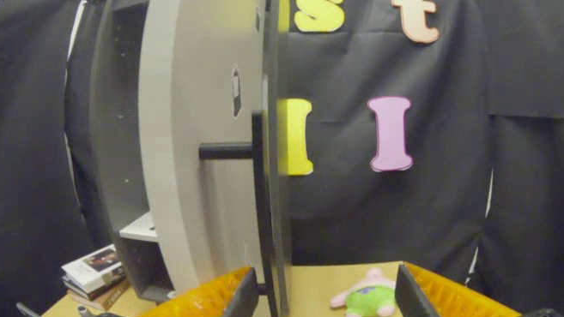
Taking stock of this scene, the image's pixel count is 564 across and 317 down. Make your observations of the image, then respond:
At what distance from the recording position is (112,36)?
46.4 cm

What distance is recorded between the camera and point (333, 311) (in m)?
0.59

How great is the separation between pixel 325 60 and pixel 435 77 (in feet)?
1.36

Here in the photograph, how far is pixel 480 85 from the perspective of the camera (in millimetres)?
804

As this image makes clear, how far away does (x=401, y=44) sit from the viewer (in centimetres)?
88.9

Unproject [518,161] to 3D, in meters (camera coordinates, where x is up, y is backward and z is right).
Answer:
(-0.006, -0.675, 0.788)

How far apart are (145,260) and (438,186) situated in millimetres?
980

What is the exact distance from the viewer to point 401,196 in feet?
3.05

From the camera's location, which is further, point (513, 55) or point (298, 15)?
point (298, 15)

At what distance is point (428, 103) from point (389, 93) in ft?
0.49

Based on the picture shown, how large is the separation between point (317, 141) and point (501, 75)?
74.9cm

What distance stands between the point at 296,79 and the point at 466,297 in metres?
0.98

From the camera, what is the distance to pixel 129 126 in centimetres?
53.3

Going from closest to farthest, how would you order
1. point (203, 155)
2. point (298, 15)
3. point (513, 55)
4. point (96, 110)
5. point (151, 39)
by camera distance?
point (151, 39)
point (203, 155)
point (96, 110)
point (513, 55)
point (298, 15)

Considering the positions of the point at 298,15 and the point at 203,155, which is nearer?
the point at 203,155

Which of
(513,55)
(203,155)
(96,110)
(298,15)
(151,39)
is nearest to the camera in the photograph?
(151,39)

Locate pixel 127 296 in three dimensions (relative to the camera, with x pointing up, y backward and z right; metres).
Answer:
(-0.483, -0.667, -0.513)

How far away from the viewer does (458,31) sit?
0.81m

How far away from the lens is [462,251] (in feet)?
2.94

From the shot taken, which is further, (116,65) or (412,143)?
(412,143)

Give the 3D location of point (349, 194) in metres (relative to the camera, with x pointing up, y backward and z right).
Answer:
(-0.149, -0.965, 0.242)

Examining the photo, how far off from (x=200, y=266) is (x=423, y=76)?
1003mm

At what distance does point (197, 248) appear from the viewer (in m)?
0.12
